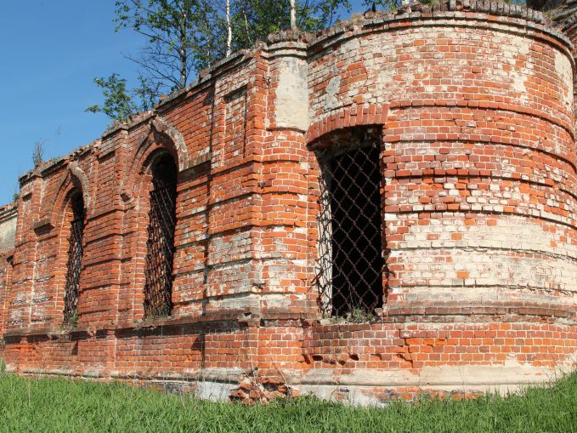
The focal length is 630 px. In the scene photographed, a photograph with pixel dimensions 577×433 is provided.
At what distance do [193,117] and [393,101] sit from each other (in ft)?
11.0

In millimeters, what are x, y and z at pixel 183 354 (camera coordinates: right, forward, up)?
(-1409, 8469, -1841)

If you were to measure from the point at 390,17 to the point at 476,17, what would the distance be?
0.98 meters

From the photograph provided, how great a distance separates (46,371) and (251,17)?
13909 millimetres

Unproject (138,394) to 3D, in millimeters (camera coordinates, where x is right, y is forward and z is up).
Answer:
(-1734, 7310, -2048)

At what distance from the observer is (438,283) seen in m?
6.65

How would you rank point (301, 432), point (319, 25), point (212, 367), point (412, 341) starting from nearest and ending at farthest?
point (301, 432) < point (412, 341) < point (212, 367) < point (319, 25)

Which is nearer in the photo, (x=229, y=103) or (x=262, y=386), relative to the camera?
(x=262, y=386)

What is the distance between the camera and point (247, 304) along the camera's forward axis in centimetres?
750

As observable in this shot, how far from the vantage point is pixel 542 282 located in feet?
22.5

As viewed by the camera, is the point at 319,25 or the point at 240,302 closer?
the point at 240,302

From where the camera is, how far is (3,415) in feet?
19.9

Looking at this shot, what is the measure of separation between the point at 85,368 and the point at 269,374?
4.61 metres

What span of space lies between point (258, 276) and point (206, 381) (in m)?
1.48

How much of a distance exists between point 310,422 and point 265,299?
2190 millimetres

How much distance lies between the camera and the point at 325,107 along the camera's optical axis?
25.6 ft

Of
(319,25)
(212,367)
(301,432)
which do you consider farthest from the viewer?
(319,25)

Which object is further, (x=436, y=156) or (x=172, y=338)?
(x=172, y=338)

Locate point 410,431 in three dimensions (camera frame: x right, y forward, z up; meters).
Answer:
(0.93, 4.81, -1.63)

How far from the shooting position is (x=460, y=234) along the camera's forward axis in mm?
6738

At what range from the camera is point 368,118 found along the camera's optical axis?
7.29 m

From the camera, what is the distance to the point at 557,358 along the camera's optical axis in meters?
6.70

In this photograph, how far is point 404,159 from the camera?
22.9ft
